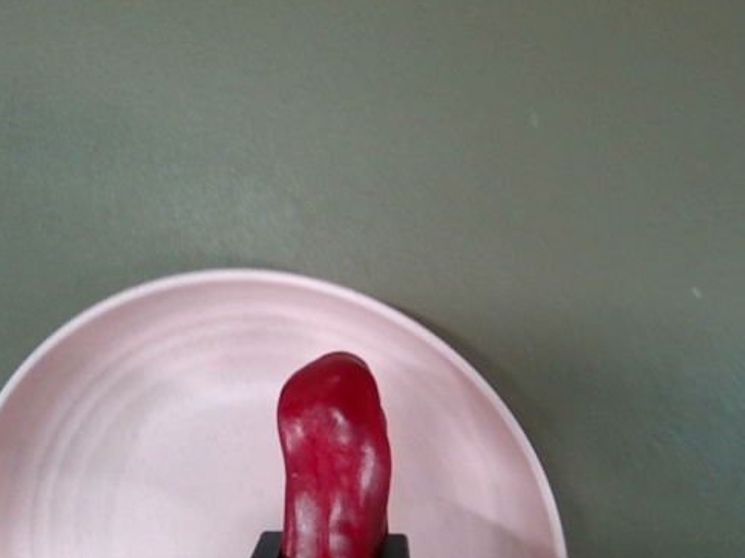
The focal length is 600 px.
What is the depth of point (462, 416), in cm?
18.2
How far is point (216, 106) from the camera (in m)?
0.20
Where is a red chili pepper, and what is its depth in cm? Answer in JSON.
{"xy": [331, 483], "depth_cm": 12.8}
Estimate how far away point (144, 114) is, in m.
0.20
